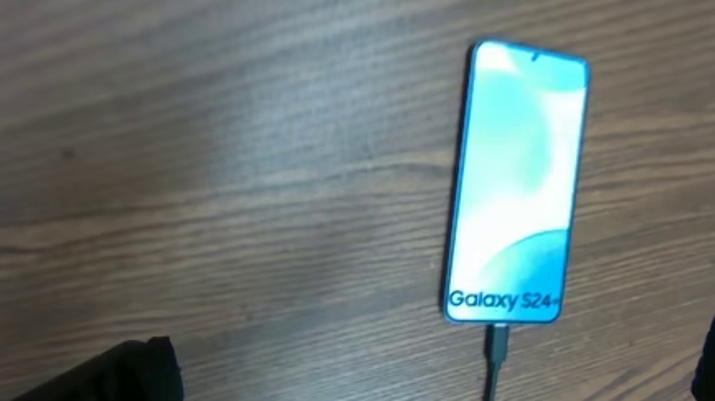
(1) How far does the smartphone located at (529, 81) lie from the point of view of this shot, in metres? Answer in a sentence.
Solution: From the viewpoint of this photo, the smartphone located at (529, 81) is 0.302 metres away.
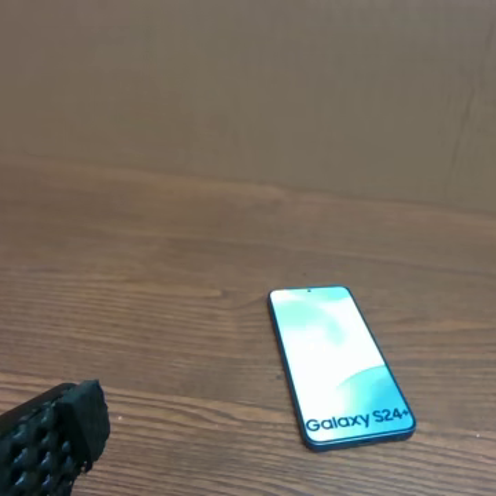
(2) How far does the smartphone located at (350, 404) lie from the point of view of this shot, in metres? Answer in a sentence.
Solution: From the viewpoint of this photo, the smartphone located at (350, 404) is 0.292 metres away.
